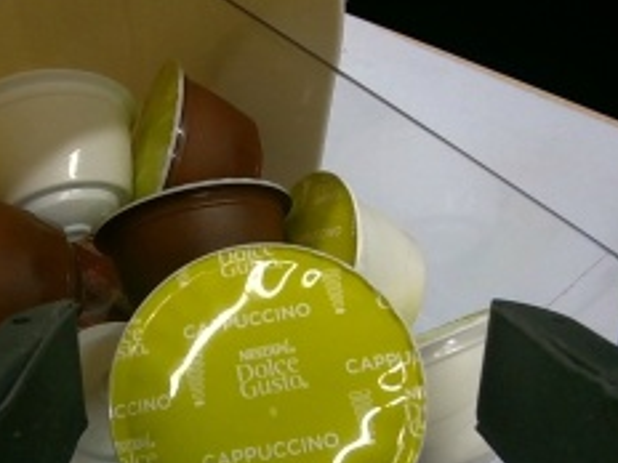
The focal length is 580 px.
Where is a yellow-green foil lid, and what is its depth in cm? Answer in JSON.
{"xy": [267, 403], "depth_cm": 8.5}
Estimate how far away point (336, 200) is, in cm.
13.8
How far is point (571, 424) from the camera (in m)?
0.075
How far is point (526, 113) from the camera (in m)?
0.422
